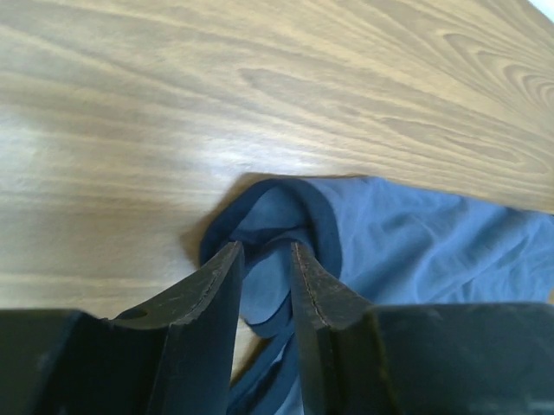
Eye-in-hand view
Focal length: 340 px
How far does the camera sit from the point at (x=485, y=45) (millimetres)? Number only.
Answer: 284
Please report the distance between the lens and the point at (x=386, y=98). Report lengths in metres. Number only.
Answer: 0.241
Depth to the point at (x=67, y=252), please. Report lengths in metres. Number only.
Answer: 0.160
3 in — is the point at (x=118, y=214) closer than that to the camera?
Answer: Nope.
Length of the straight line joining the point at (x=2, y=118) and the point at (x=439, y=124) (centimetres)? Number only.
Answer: 28.2
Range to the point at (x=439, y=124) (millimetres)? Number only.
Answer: 275
